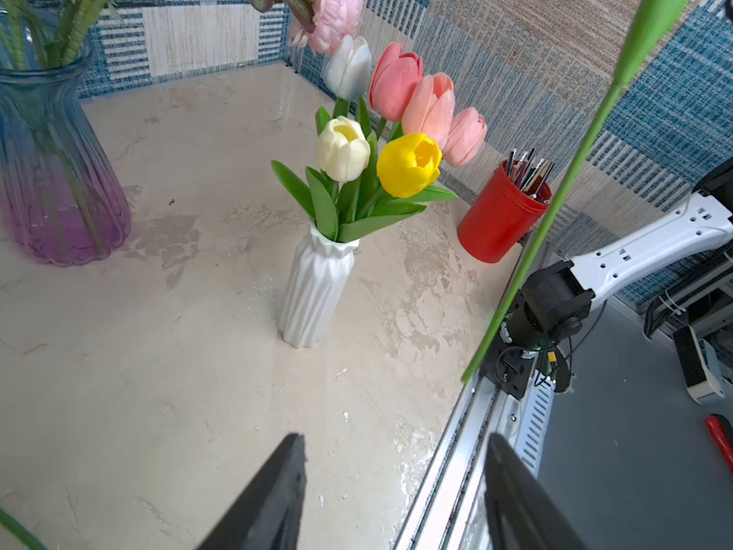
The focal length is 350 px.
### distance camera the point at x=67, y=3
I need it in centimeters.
around 27.6 cm

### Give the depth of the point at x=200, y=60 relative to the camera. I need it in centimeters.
around 72.7 cm

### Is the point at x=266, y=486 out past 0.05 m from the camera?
yes

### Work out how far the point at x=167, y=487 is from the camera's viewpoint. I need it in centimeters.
around 34.2 cm

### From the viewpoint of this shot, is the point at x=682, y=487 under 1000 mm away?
yes

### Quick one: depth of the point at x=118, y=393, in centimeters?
around 37.2 cm

